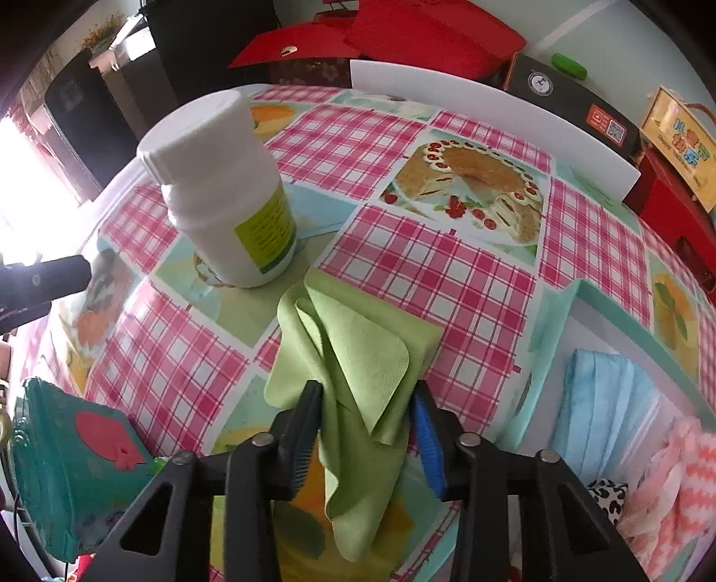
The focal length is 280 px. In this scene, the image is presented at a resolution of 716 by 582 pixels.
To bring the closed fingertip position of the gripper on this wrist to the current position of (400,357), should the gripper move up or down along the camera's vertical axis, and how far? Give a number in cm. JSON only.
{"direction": "up", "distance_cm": 2.0}

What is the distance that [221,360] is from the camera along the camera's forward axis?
13.4 centimetres

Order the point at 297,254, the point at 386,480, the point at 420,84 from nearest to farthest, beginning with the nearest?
the point at 386,480 → the point at 297,254 → the point at 420,84

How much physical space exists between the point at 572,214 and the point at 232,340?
0.261 meters

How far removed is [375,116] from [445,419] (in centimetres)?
26.1

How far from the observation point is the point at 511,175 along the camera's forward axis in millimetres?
179

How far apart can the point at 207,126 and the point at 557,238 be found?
8.35 inches

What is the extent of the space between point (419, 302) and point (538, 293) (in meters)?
0.075

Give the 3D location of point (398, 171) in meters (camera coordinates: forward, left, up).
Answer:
(0.183, -0.027, 0.107)

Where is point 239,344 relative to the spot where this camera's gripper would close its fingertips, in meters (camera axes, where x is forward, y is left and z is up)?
(0.009, 0.068, 0.021)

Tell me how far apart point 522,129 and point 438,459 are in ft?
1.111

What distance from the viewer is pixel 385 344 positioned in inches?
4.38

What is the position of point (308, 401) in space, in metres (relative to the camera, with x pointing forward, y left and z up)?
(0.099, 0.020, -0.032)

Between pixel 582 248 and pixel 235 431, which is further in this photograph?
pixel 582 248

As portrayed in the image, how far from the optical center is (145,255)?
167 mm

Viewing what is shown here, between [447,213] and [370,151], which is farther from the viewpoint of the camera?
[370,151]

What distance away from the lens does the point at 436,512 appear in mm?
100

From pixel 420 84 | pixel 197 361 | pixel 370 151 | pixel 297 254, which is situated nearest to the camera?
pixel 197 361

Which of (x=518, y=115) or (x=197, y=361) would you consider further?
(x=518, y=115)

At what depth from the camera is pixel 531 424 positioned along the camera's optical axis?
0.109 metres

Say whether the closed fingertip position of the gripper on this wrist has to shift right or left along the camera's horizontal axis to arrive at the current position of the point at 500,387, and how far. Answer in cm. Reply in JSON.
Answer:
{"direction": "right", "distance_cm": 6.8}

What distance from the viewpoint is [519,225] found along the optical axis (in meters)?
0.160

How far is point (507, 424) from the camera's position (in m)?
0.114

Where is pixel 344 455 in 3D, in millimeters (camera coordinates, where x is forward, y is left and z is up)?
(106, 8, -59)

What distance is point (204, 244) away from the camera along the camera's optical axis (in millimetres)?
108

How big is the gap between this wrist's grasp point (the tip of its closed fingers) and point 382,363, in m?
0.028

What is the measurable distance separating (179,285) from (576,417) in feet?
0.806
